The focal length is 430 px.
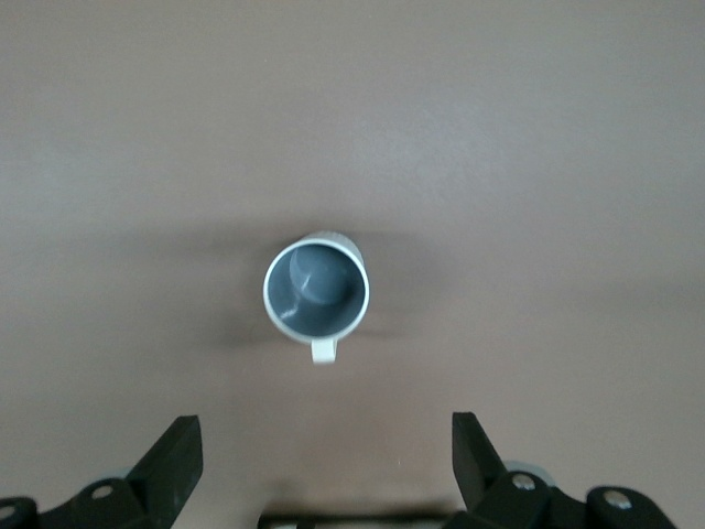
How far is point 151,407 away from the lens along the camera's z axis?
454 mm

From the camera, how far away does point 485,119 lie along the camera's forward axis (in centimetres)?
39.0

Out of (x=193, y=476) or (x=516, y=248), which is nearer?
(x=193, y=476)

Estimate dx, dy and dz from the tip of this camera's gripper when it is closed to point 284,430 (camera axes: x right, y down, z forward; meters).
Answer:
(-0.065, 0.116, 0.291)

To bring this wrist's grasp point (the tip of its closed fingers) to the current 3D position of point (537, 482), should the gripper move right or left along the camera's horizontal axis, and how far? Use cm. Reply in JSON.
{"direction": "right", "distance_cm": 5.5}

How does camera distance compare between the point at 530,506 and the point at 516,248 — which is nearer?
the point at 530,506

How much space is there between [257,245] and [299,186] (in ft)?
0.232

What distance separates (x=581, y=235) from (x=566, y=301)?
66 mm

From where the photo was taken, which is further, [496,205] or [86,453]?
[86,453]

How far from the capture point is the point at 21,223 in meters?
0.421

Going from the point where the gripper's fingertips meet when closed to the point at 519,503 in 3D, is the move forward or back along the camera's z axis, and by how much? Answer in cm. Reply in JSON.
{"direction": "back", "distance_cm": 6.7}

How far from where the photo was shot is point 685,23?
0.370 metres

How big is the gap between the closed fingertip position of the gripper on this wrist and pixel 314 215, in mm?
272

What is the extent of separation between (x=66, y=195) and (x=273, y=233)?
207 millimetres

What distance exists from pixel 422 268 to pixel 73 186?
351 mm

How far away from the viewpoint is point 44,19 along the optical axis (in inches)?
15.14

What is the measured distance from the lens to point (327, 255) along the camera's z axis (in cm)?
41.5

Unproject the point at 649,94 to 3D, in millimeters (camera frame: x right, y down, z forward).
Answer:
(266, -156, 382)

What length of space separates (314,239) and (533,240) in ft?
0.713

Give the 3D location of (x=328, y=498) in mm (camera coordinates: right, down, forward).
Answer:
(-29, 257, 468)

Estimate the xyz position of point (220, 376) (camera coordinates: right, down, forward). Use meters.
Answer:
(-0.141, 0.115, 0.445)

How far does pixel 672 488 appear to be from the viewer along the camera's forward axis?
45.4cm

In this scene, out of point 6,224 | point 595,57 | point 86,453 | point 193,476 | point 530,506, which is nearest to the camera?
point 530,506

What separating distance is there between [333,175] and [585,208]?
24.2 cm

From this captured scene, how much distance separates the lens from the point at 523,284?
41.8 centimetres

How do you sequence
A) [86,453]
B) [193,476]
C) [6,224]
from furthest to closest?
[86,453], [6,224], [193,476]

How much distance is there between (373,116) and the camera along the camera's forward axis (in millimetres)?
393
